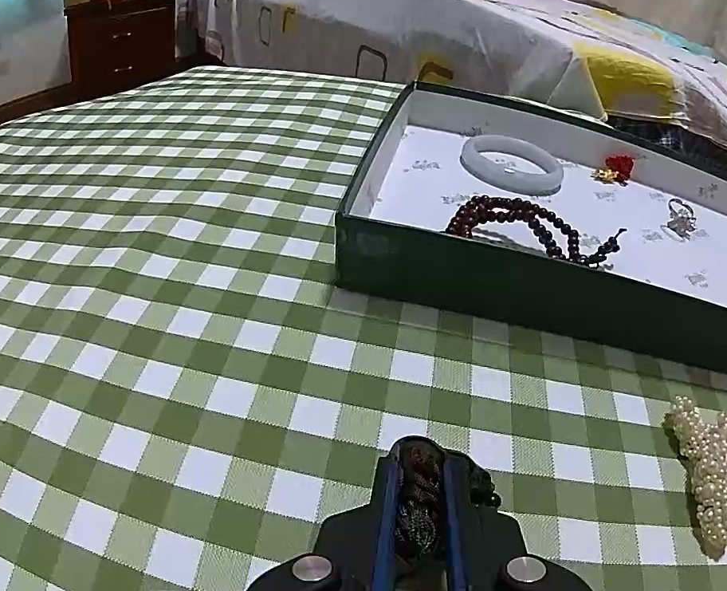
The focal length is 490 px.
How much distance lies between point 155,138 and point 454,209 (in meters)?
0.212

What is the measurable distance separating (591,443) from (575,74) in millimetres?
475

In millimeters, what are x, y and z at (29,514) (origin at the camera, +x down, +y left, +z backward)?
(61, 105, -113)

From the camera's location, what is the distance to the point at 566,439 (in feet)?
0.498

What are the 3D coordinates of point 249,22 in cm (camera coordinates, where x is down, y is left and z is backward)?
(-80.5, 35.1, -126.4)

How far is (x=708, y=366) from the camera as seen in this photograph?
0.600 feet

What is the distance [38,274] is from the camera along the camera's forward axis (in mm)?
197

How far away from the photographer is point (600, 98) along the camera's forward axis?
20.25 inches

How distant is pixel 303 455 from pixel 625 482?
0.107m

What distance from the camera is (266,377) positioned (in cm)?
16.4

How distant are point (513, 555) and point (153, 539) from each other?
9.8 centimetres

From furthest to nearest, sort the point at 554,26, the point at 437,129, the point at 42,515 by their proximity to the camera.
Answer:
1. the point at 554,26
2. the point at 437,129
3. the point at 42,515

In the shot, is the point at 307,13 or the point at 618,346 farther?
the point at 307,13

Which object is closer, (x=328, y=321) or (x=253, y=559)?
(x=253, y=559)

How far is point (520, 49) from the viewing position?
1.743 feet

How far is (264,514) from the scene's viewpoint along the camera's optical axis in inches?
4.95

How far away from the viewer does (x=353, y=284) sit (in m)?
0.198

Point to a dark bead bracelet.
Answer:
[416,505]
